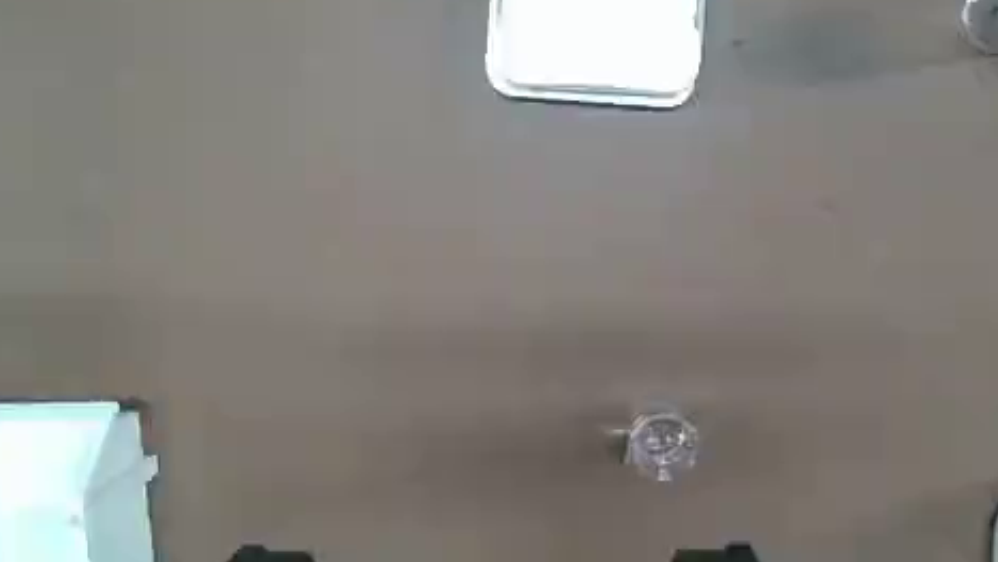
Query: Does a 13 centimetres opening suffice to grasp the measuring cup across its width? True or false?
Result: True.
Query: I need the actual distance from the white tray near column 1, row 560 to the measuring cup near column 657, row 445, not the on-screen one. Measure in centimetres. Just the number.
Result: 53.8
